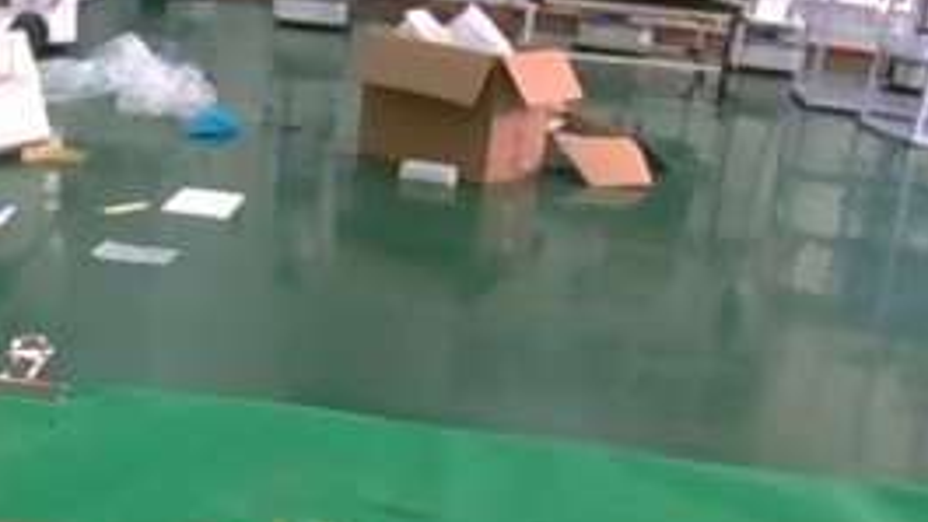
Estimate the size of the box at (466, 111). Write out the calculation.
Physical size: about 57.2 cm
Opposite edges: (363, 100), (547, 120)
Size in the image = sqrt((547 - 363)^2 + (120 - 100)^2) = 185 px
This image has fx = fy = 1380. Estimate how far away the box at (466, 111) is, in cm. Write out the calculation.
Depth = focal length * physical size / size in the image = 1380 * 57.2 / 185 = 426.7 cm
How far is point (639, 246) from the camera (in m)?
3.798
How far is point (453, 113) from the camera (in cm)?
414.2
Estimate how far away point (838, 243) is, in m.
3.989
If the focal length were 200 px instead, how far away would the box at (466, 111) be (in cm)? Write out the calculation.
Depth = focal length * physical size / size in the image = 200 * 57.2 / 185 = 61.8 cm
